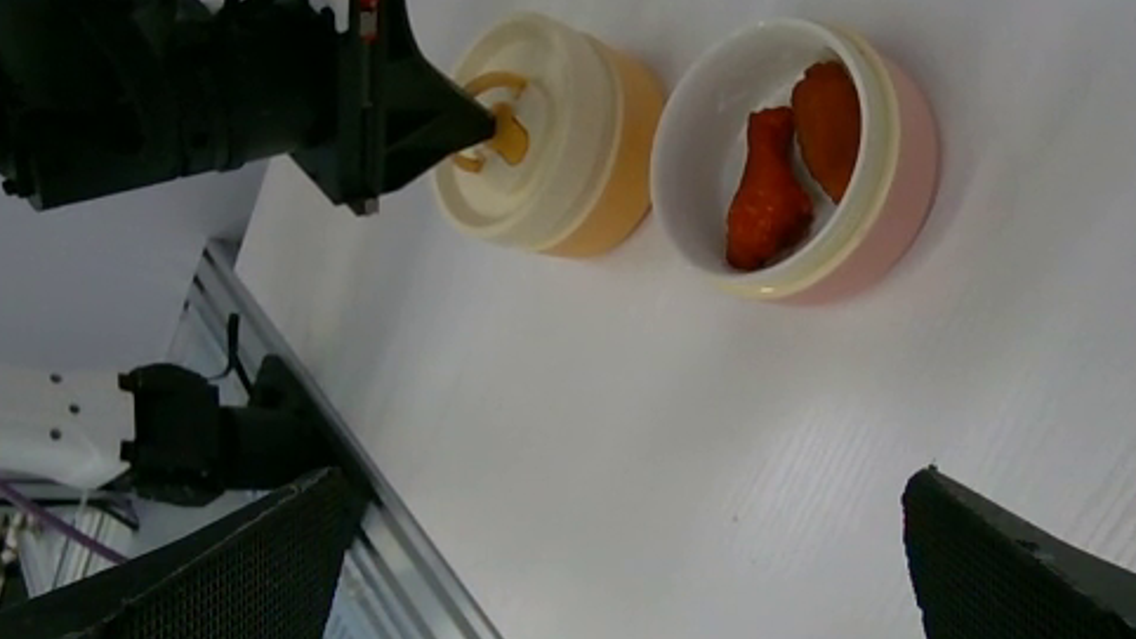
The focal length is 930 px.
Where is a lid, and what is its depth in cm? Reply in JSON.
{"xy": [519, 192], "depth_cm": 45.1}
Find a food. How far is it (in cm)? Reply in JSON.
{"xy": [771, 208], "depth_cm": 38.0}
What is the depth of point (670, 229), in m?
0.401
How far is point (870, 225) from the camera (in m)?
0.348
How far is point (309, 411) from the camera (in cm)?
70.2
